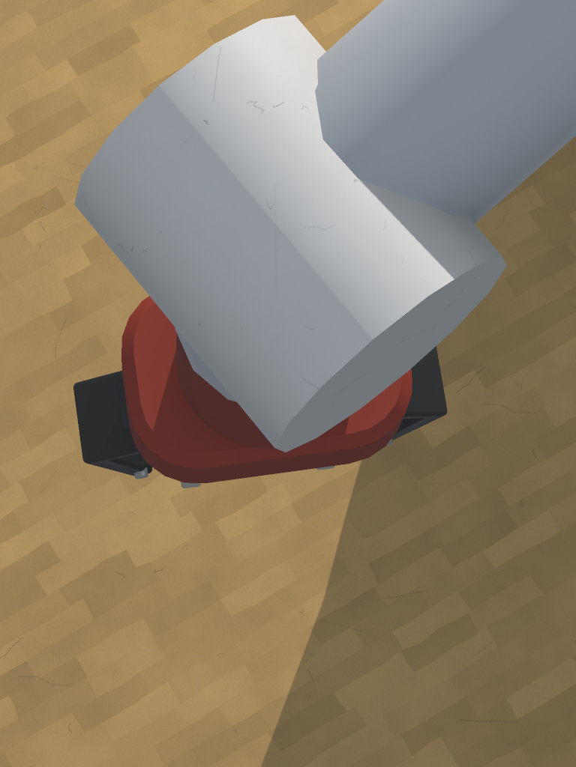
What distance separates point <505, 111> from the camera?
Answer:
The depth of point <505, 111> is 22.2 inches.
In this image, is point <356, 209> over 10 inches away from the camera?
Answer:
yep
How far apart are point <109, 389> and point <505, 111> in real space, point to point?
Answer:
Between point <109, 389> and point <505, 111>, the distance is 9.0 inches.
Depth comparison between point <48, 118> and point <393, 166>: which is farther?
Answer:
In this photo, of point <48, 118> and point <393, 166>, the more distant one is point <48, 118>.
